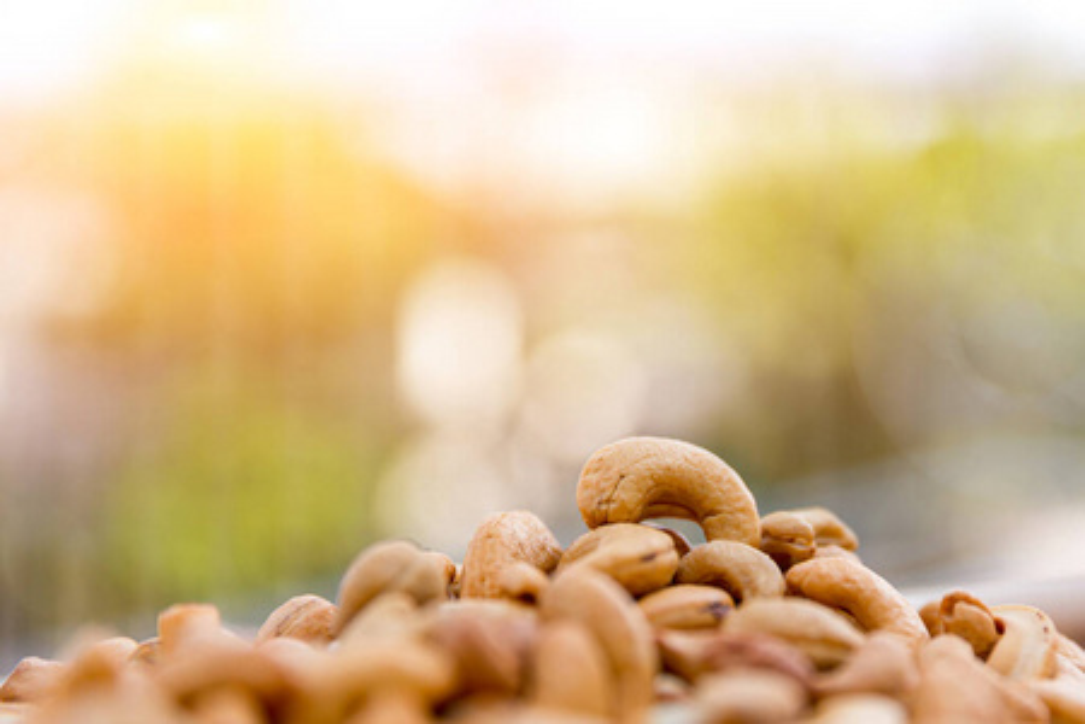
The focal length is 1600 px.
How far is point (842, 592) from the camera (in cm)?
22.3
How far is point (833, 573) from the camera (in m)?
0.224
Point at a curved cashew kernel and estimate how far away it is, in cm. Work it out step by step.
Pixel: (666, 488)
Edge pixels: (582, 471), (755, 505)
Size in pixels = sqrt((755 - 582)**2 + (505 - 471)**2) = 176 px
True size ~ 2.6 cm
Depth = focal length * true size / size in pixels = 1600 * 2.6 / 176 = 23.6 cm
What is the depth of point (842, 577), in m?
0.224
